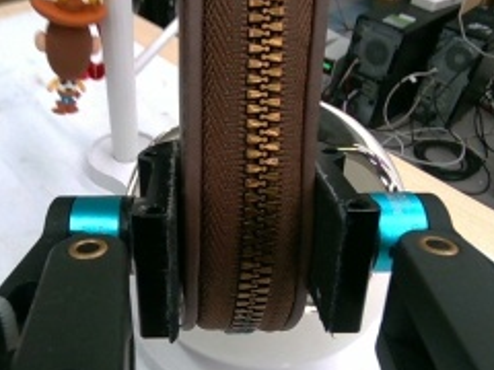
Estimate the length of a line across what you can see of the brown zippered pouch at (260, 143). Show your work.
True span ~ 2.7 cm
Edge pixels: (184, 141), (314, 146)
Apparent span = sqrt((314 - 184)**2 + (146 - 141)**2) = 130 px
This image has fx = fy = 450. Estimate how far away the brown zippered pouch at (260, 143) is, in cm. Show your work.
Depth = focal length * true span / apparent span = 450 * 2.7 / 130 = 9.3 cm
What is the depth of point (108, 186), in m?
0.33
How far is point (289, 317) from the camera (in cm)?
10.7
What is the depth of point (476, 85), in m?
1.53
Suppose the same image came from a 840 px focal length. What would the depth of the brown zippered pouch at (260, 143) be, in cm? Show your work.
Depth = focal length * true span / apparent span = 840 * 2.7 / 130 = 17.4 cm
